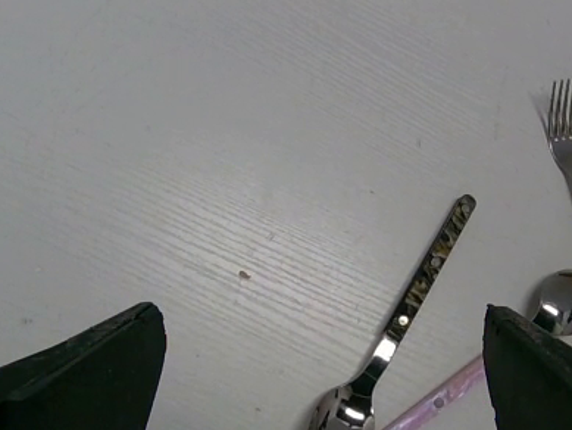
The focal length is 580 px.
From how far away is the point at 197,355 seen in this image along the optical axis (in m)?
0.333

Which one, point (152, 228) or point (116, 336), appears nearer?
point (116, 336)

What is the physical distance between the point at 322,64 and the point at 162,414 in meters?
0.244

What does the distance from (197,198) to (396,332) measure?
14.6cm

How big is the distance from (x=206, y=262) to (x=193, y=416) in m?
0.088

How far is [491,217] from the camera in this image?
39.5 cm

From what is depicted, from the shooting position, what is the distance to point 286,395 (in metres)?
0.336

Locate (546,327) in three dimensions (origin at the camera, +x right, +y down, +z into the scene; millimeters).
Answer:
(177, 76, 373)

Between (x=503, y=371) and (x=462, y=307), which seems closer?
(x=503, y=371)

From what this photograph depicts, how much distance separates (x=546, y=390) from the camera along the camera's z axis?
95 millimetres

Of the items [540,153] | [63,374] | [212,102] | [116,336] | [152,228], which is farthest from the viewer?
[540,153]

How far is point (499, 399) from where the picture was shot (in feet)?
0.420

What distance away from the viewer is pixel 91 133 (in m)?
0.353

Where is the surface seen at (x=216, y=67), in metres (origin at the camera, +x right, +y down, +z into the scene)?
(-0.043, -0.093, 0.380)

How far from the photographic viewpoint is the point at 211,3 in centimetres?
39.0

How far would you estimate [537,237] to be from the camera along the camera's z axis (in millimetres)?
399

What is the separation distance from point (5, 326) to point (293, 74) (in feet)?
0.749

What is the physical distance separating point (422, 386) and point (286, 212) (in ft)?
0.459

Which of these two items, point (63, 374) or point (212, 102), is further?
point (212, 102)

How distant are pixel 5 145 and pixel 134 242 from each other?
0.291 feet

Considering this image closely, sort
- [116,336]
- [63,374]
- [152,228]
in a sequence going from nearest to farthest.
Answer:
1. [63,374]
2. [116,336]
3. [152,228]

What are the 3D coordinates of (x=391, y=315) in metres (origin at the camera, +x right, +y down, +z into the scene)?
(0.067, 0.063, 0.356)

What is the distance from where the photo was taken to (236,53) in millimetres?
385
